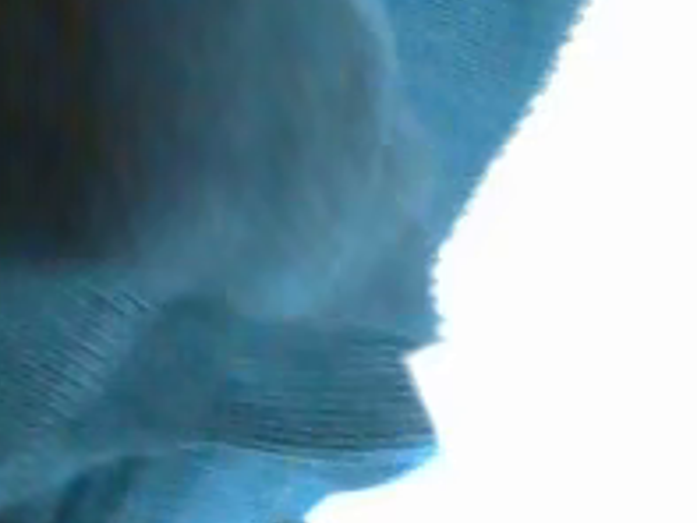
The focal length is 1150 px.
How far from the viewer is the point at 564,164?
0.522 ft

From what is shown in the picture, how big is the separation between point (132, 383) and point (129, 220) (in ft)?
0.071

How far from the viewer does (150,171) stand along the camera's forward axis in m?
0.106

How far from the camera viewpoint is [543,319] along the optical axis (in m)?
0.171

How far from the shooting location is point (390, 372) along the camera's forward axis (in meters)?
0.143

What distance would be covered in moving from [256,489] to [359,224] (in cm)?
3.6

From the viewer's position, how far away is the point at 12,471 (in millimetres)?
117

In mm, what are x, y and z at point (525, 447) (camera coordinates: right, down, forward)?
(26, 29, 183)

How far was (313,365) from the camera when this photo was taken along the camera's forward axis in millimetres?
135

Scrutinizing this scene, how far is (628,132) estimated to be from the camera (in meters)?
0.160

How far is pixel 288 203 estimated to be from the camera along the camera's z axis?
11.5cm

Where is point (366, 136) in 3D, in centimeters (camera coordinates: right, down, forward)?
(0.1, -1.2, 11.9)

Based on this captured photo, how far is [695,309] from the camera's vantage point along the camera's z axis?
18.1 centimetres

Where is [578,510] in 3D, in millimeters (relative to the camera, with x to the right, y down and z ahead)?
(37, 41, 195)

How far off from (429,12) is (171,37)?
0.113ft

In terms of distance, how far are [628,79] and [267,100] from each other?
0.062 metres

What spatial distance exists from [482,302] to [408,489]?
0.033 metres

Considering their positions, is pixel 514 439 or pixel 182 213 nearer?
pixel 182 213
